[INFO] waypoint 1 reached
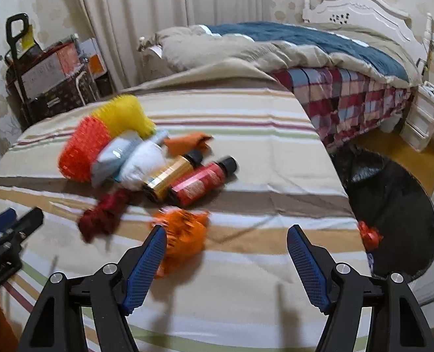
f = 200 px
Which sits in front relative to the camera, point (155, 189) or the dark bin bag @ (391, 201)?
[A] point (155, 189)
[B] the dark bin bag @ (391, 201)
A
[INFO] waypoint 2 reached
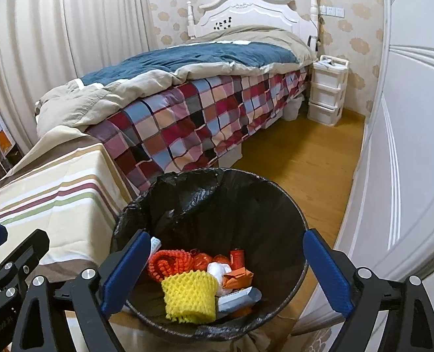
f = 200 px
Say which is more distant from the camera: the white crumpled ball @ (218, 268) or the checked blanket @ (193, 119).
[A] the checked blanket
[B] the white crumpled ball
A
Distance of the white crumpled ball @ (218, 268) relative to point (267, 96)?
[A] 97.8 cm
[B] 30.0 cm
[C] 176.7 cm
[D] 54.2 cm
A
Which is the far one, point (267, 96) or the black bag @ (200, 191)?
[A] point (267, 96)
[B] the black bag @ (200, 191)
A
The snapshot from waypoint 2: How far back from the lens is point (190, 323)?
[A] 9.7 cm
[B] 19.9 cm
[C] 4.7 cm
B
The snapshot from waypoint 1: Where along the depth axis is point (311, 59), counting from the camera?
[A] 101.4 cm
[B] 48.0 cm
B
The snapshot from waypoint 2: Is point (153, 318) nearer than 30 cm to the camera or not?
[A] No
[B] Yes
B
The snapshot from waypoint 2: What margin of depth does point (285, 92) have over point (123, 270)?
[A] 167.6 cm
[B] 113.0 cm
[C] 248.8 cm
B
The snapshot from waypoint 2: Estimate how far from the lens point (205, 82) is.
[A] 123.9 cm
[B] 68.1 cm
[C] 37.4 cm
B
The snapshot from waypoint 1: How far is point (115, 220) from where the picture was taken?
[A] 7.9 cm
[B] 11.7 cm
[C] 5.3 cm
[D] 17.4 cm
D
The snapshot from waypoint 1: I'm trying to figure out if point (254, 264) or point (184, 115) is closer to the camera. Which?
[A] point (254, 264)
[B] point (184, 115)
A
